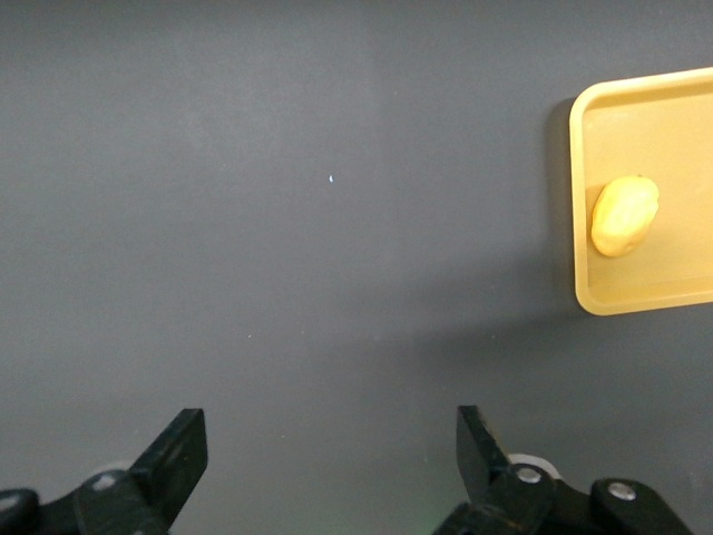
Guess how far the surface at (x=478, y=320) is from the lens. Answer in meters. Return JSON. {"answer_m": 0.546}
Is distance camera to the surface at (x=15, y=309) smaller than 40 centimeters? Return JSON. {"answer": false}
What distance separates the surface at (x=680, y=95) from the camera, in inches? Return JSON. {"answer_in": 19.2}
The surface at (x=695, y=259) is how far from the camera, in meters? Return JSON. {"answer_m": 0.528}
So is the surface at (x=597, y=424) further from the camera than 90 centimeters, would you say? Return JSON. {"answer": false}
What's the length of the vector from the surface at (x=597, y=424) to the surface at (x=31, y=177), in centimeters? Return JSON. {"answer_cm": 77.9}
